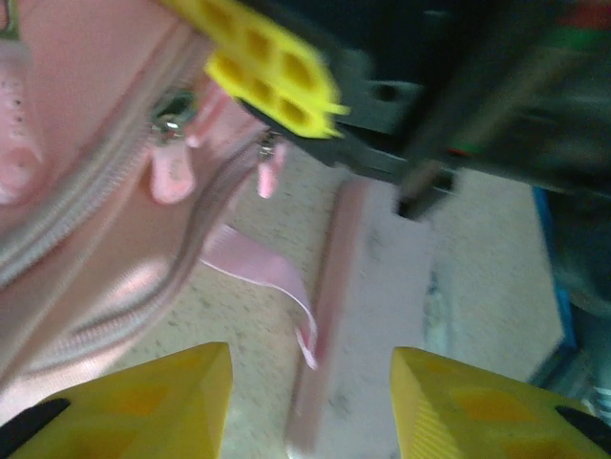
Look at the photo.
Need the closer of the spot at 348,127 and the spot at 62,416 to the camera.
The spot at 62,416
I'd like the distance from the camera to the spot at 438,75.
About 7.5 cm
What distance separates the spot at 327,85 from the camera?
About 8.3 cm
